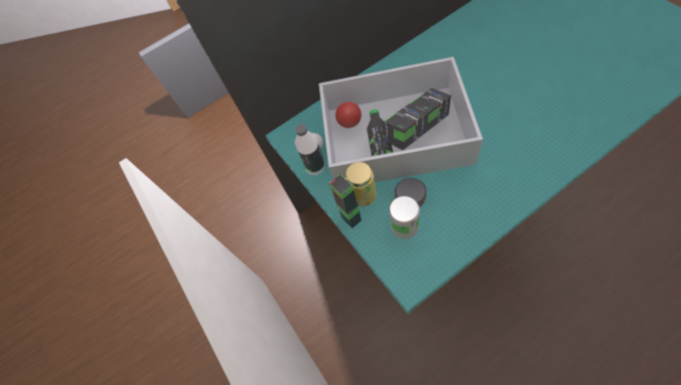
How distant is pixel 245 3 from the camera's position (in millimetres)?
1178

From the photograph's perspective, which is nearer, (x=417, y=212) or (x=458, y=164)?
(x=417, y=212)

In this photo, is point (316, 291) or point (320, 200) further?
point (316, 291)

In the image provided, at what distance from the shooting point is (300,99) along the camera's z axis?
159.0 centimetres

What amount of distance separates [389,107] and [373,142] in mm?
184

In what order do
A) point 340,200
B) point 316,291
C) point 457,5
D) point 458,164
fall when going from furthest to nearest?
point 316,291 > point 457,5 > point 458,164 > point 340,200

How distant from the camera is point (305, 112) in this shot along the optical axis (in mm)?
1331

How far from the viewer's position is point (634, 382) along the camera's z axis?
1.606m

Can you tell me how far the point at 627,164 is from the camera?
6.698 ft

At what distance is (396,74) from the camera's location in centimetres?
120.9

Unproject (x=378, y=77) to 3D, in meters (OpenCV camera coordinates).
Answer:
(0.113, -0.342, 1.212)

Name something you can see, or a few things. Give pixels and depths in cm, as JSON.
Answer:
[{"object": "can", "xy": [412, 190], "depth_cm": 109.6}, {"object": "box", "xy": [345, 200], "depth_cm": 97.3}, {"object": "jar", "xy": [361, 183], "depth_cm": 102.6}]

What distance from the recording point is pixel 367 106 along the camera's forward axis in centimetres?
130.0

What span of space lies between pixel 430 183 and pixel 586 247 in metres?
1.188

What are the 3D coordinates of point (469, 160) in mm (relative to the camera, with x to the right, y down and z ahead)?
(353, -89, 1119)

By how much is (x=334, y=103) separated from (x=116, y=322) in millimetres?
1648

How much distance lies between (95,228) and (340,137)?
1.837 meters

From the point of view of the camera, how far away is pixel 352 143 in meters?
1.239
